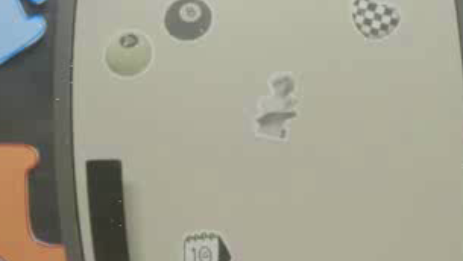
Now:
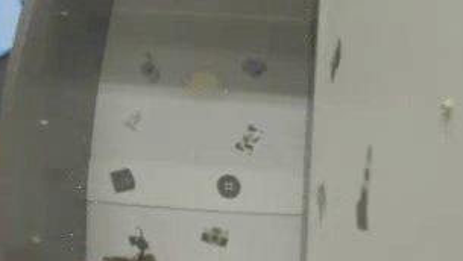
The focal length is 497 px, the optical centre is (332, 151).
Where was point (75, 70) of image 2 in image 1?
hidden
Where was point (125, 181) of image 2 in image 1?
hidden
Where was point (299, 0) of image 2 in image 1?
out of view
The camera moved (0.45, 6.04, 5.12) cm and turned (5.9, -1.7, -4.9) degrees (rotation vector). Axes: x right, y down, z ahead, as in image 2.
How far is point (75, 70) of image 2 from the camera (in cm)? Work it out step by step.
Same point in image 1: hidden, so can't triangulate
Depth ≈ 65.8 cm
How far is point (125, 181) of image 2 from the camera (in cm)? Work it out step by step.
Same point in image 1: hidden, so can't triangulate
Depth ≈ 74.8 cm
